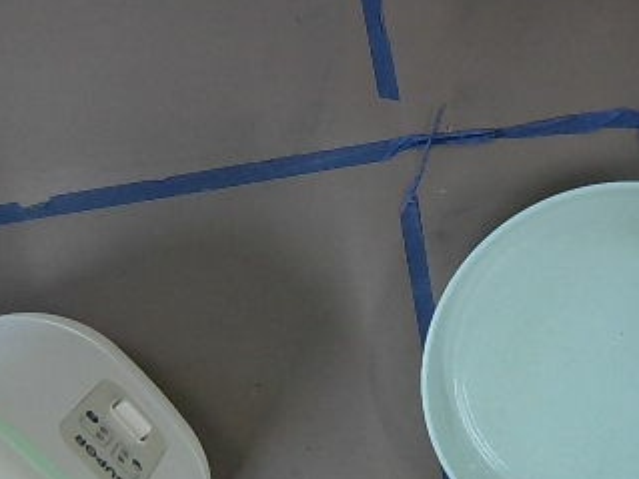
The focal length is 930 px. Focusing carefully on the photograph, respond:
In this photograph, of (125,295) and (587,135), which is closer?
(587,135)

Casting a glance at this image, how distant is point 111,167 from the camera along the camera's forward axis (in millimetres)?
475

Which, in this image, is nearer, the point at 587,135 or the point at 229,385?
the point at 587,135

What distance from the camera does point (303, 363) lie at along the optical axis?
0.486 m

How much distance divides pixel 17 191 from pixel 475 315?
23.5 cm

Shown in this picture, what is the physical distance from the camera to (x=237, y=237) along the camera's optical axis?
476mm

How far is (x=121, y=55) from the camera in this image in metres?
0.464

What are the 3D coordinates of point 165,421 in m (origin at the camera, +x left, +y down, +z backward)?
(0.072, 0.086, -0.450)

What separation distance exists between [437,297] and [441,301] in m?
0.025

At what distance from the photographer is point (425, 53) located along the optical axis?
1.475 ft

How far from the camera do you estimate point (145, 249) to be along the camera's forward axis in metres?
0.482

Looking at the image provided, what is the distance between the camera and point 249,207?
0.473 m

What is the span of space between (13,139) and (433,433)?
25.3 cm

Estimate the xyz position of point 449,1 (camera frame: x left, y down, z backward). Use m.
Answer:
(-0.062, -0.115, -0.444)

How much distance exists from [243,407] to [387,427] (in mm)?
76

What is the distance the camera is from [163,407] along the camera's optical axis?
0.459 m

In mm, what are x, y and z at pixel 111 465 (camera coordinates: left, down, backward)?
(83, 91, -383)

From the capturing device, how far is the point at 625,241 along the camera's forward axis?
447mm

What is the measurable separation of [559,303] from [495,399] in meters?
0.060

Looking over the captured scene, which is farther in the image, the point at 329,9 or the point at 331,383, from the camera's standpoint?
the point at 331,383

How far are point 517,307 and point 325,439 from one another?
0.411 feet
